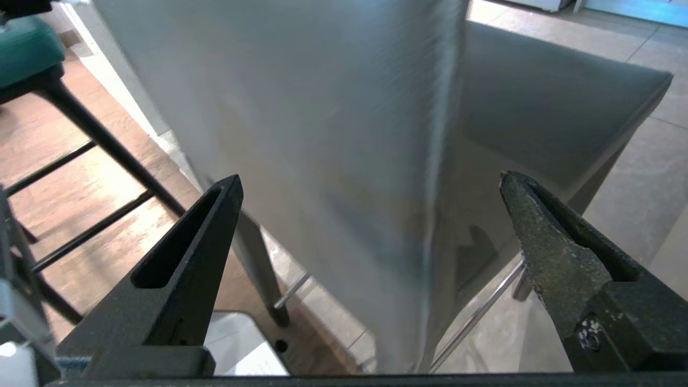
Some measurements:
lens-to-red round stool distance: No red round stool in this image.
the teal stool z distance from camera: 580 millimeters.
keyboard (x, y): No keyboard in view.
